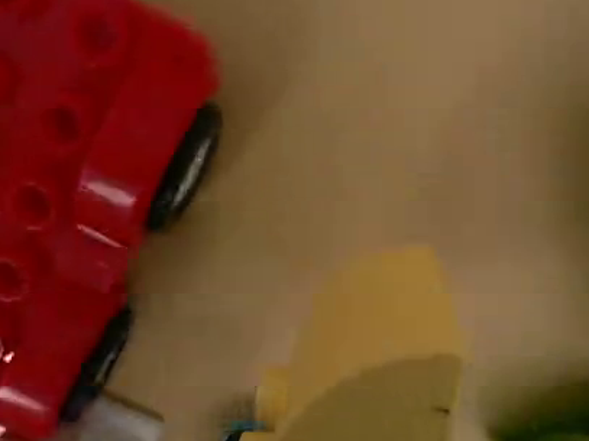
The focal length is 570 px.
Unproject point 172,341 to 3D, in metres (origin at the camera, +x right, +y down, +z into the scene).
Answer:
(-0.030, 0.031, 0.142)

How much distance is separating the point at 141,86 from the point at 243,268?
52 mm

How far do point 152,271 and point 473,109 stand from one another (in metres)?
0.083

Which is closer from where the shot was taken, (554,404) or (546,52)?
(546,52)

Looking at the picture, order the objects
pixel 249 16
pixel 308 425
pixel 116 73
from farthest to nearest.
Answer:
1. pixel 249 16
2. pixel 116 73
3. pixel 308 425

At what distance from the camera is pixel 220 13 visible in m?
0.121

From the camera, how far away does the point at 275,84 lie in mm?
124

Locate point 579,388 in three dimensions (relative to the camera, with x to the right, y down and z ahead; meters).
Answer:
(0.073, 0.043, 0.137)

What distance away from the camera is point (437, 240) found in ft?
0.428

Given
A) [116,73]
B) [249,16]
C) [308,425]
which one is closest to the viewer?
[308,425]

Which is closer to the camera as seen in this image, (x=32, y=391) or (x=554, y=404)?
(x=32, y=391)

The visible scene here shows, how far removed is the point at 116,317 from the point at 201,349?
0.028 meters

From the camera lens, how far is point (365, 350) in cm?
6.5

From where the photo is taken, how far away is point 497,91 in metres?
0.121

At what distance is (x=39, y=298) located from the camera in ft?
0.359

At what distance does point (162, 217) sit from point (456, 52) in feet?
0.228

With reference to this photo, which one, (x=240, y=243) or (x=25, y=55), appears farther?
(x=240, y=243)

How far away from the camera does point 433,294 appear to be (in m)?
0.075

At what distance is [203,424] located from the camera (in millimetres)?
147

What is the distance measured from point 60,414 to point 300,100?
8.2 centimetres

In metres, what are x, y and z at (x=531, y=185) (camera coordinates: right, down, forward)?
(0.054, -0.008, 0.126)

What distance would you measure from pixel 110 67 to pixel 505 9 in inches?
3.11

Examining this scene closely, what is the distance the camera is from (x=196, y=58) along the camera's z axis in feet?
0.339
